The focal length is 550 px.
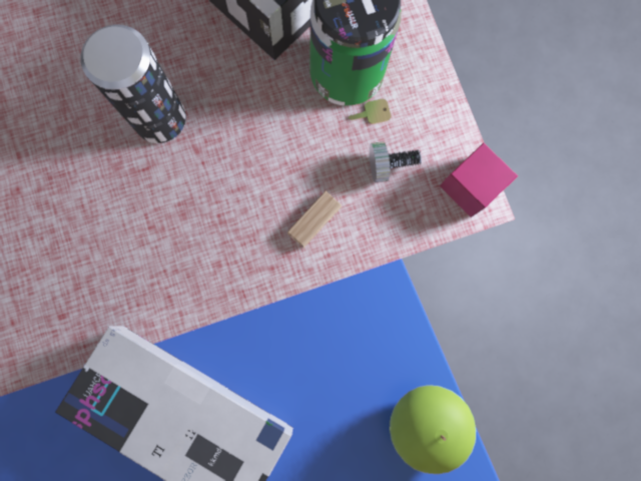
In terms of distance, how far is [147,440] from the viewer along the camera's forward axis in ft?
1.520

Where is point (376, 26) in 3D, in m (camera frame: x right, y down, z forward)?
(0.044, -0.168, 0.429)

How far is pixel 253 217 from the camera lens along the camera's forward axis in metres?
0.535

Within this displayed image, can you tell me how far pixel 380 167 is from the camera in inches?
20.03

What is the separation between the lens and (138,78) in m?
0.417

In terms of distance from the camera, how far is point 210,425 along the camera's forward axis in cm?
46.6

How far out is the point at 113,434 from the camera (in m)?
0.463

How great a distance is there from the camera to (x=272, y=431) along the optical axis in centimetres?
46.6

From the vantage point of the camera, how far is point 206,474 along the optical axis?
460 mm

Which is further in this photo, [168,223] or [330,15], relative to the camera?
[168,223]

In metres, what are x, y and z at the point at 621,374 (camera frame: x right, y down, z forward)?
(0.645, 0.286, 1.168)

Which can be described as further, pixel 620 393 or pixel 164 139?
pixel 620 393

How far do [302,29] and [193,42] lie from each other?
0.113 meters

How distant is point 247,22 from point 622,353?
1.069m

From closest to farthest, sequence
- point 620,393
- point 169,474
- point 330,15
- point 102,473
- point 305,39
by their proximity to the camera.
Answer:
point 330,15
point 169,474
point 102,473
point 305,39
point 620,393

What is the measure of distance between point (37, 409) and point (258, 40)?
411mm

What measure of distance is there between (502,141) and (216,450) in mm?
1012
